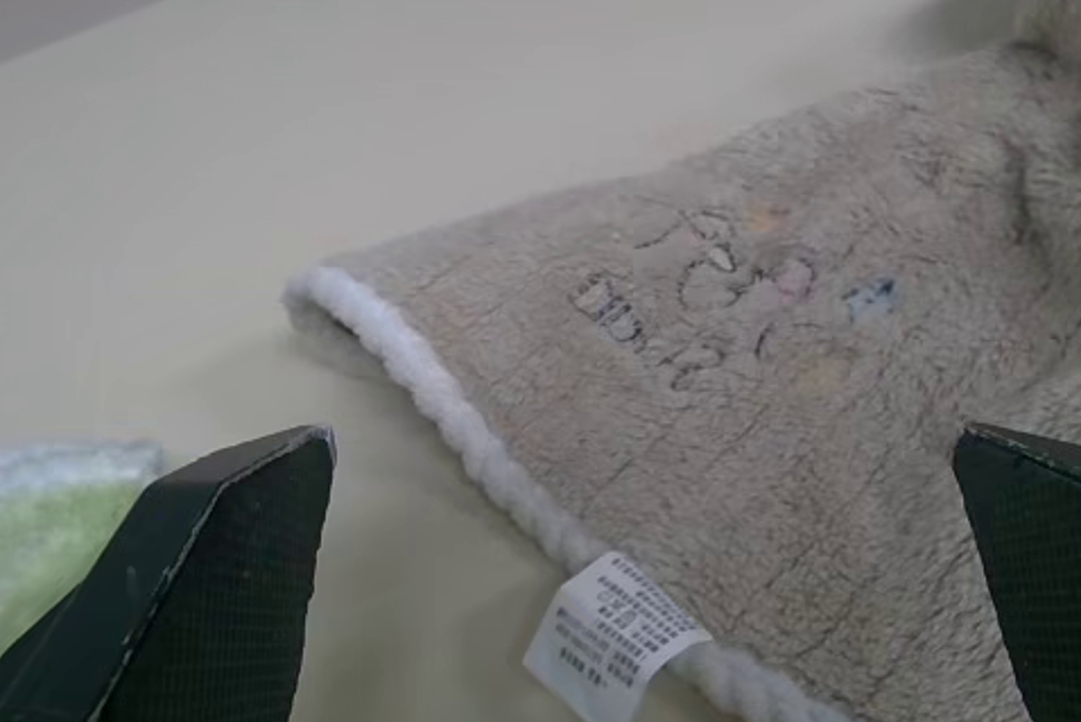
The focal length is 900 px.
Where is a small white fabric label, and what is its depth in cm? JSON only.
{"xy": [613, 625], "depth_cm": 14.9}
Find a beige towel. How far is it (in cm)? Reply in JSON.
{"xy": [713, 365], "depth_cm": 17.9}
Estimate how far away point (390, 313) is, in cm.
19.0
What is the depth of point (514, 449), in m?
0.181
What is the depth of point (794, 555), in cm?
15.2
